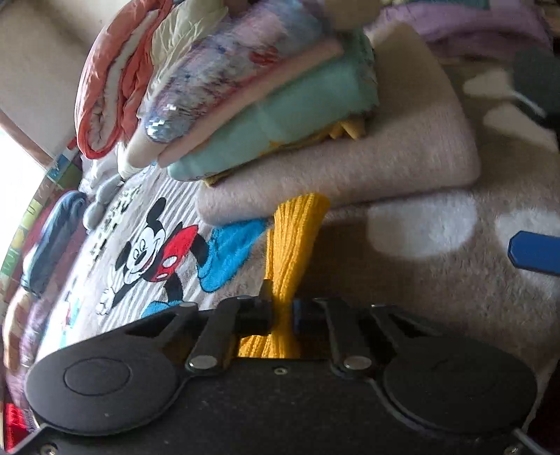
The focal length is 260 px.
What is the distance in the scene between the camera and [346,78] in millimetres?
120

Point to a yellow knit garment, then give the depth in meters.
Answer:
[294, 238], 0.136 meters

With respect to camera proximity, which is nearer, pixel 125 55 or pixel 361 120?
pixel 361 120

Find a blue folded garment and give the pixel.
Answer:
(53, 238)

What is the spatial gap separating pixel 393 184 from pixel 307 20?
10.3cm

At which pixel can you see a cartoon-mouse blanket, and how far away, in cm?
(154,252), 33.5 cm

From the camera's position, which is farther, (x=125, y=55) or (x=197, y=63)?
(x=125, y=55)

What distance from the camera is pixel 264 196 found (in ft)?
0.65

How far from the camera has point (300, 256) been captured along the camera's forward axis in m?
0.13

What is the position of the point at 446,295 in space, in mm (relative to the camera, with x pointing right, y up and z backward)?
(81, -35, -107)

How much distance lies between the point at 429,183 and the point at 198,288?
0.20 metres

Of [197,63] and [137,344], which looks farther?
[197,63]

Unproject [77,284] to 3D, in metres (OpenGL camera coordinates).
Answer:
(-0.626, -0.181, -0.602)

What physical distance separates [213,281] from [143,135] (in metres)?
0.13

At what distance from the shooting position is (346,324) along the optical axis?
79 millimetres

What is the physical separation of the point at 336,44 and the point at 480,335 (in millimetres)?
156

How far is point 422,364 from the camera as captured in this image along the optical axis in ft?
0.18

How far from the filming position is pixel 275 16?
9.4 centimetres

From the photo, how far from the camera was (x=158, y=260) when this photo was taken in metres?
0.31

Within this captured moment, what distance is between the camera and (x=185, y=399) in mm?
47
